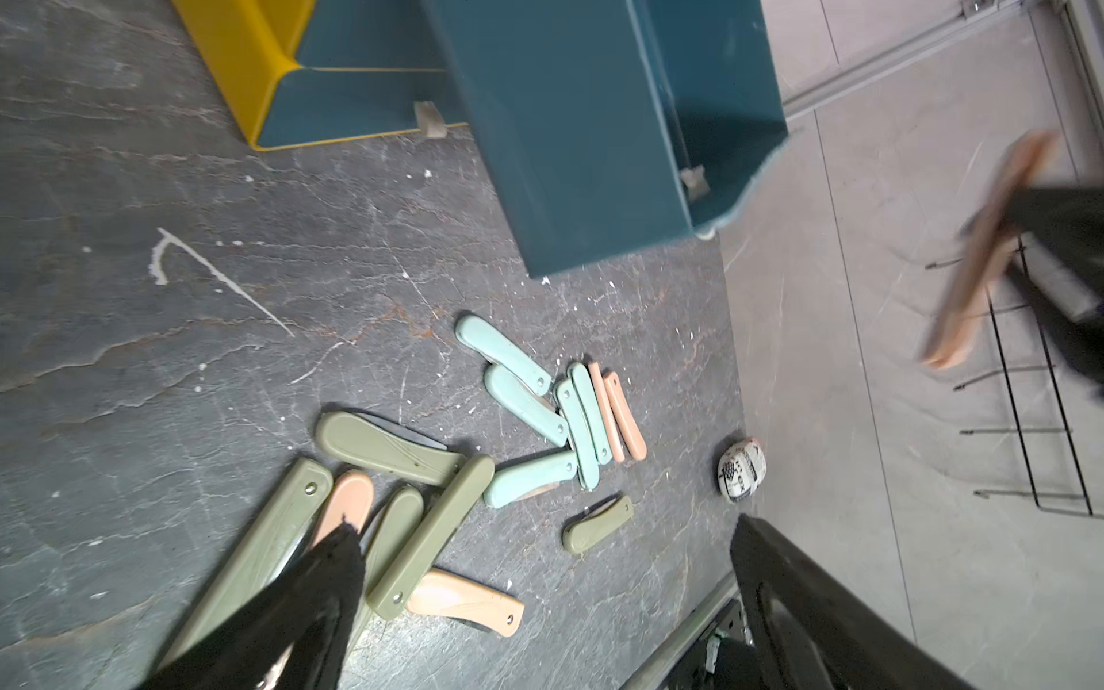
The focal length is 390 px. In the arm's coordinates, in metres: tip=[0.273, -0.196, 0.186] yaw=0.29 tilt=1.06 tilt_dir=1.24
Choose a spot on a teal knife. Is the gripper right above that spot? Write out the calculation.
Teal knife: pixel (531, 408)
Where the gripper would land: (327, 504)
Gap right in the image ≈ 0.141 m
Gap up in the image ≈ 0.060 m
Image right, in the arm's axes = (cos(yaw), sin(yaw)) = (cos(0.29), sin(0.29)) = (0.958, 0.286)
Image up, in the arm's axes = (-sin(yaw), cos(yaw)) = (-0.286, 0.958)
Move = gap right × image right + gap up × image up = 0.141 × (0.958, 0.286) + 0.060 × (-0.286, 0.958) = (0.118, 0.098) m
Target = tip + move = (0.273, -0.196) + (0.118, 0.098) = (0.391, -0.098) m
Distance to move = √(0.118² + 0.098²) = 0.153 m
Lined up (within 0.02 m)? 0.153 ≥ 0.02, so no
